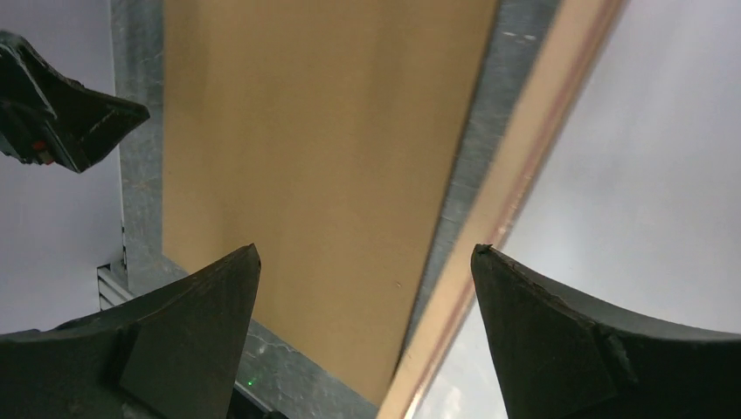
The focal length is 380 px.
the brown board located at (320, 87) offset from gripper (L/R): 3.3 centimeters to the left.
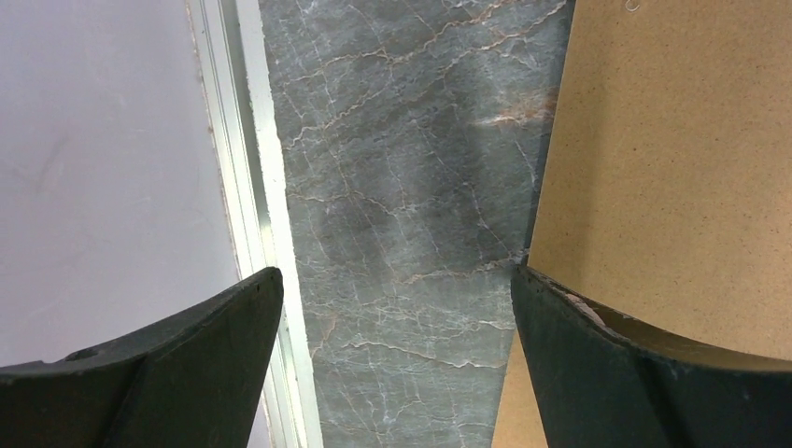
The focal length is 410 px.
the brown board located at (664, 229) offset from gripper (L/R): 8.6 centimeters to the right.
